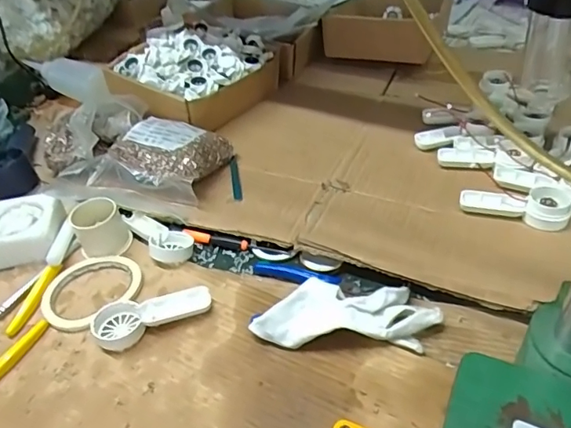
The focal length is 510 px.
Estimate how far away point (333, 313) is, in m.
0.451
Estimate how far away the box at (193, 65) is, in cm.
78.8
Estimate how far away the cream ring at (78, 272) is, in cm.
53.3
